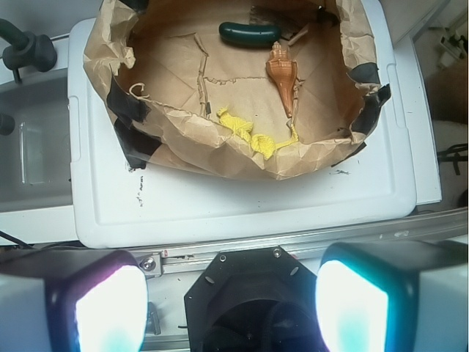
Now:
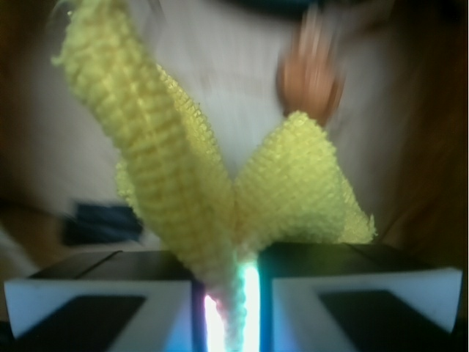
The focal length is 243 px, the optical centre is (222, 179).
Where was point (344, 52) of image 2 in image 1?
[296, 50]
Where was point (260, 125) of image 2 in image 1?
[265, 91]
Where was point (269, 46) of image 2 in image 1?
[261, 55]
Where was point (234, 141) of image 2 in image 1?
[254, 101]
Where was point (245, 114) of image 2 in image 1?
[257, 87]
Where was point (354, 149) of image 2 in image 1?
[314, 93]
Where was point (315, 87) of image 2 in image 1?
[286, 65]
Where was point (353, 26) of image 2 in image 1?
[297, 38]
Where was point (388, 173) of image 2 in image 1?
[334, 100]
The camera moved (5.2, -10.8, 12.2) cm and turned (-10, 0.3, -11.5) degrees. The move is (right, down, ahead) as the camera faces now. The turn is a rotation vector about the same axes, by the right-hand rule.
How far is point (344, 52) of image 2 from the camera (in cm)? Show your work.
Same point in image 1: (296, 50)
Lens distortion: too large to triangulate
Depth ≈ 13.0 cm
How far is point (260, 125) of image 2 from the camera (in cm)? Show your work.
Same point in image 1: (265, 91)
Lens distortion: small
With the camera's turn undone = (265, 91) rotated by (10, -0.3, 11.5) degrees = (290, 51)
Shift in y = 51 − 125 = -74 px
Pixels from centre = 51 − 179 = -128 px
Depth = (focal length × move down − pixels from centre × move ahead) ÷ shift = (243 × (-10.8) − (-128) × 12.2) ÷ (-74) = (-2624.4 − (-1561.6)) ÷ (-74) = -1062.8 ÷ (-74) = 14.4 cm
